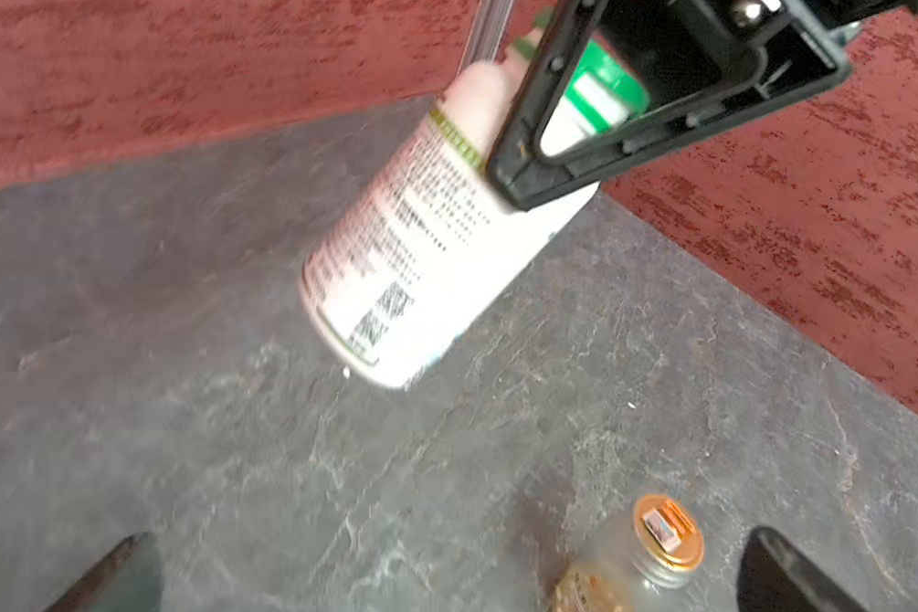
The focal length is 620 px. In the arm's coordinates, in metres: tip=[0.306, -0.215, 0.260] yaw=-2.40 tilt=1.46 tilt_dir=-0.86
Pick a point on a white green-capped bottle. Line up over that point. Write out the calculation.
White green-capped bottle: at (412, 258)
Where the gripper would land: below the picture
Offset right in the picture ~ -0.006 m
Offset up in the picture ~ 0.083 m
Picture right, in the arm's axes = (cos(yaw), sin(yaw)) = (cos(-2.40), sin(-2.40)) = (-0.737, -0.675)
Picture up, in the arm's axes = (-sin(yaw), cos(yaw)) = (0.675, -0.737)
Move = offset right * picture right + offset up * picture up = -0.006 * (-0.737, -0.675) + 0.083 * (0.675, -0.737) = (0.060, -0.057) m
Target = tip + move = (0.306, -0.215) + (0.060, -0.057) = (0.366, -0.272) m
Distance to move = sqrt(0.060**2 + (-0.057)**2) = 0.083 m
Lined up before the move (within 0.02 m)? 0.083 >= 0.02, so no
